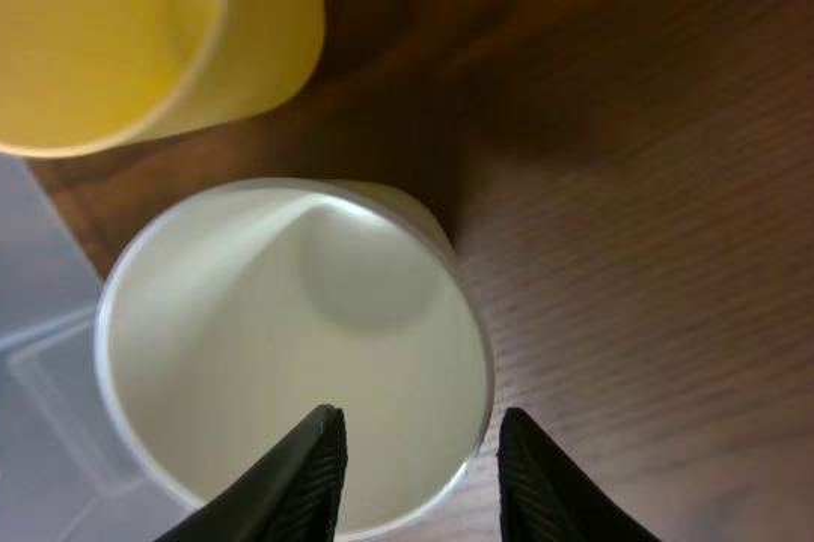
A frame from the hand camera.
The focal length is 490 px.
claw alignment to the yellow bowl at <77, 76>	Left: 81 mm, up: 65 mm
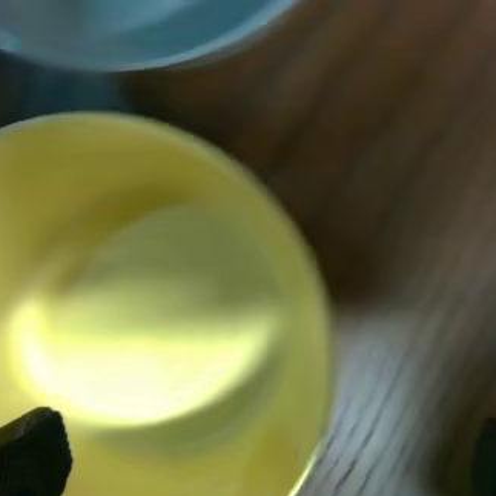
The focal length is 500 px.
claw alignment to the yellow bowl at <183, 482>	Left: 26 mm, down: 56 mm
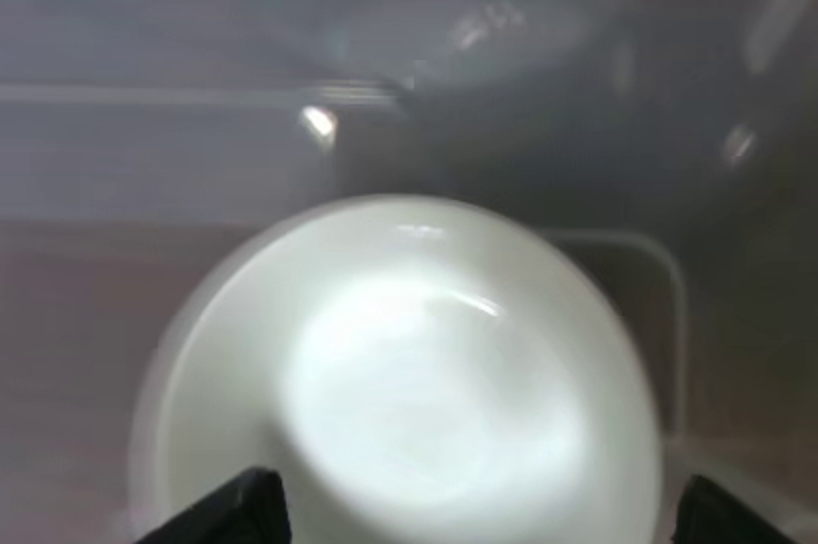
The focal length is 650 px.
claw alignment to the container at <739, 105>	Right: 96 mm, up: 35 mm
